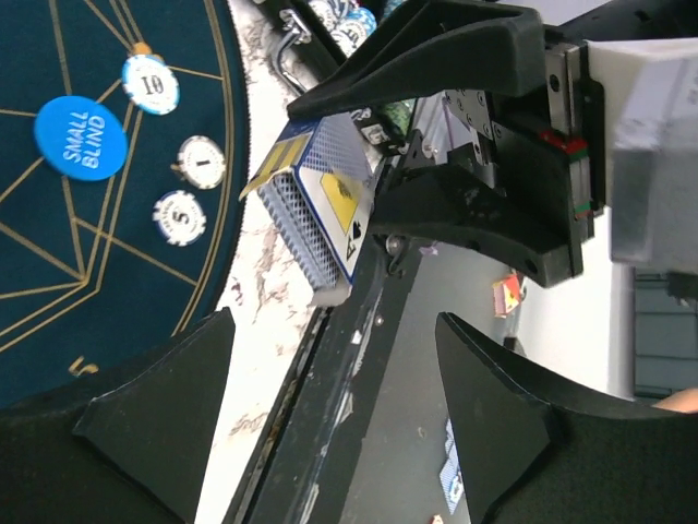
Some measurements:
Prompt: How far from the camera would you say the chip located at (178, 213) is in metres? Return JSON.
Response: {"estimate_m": 0.308}

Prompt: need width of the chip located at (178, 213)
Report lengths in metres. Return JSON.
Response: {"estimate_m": 0.035}

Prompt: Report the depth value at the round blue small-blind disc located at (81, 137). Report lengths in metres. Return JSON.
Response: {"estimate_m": 0.255}

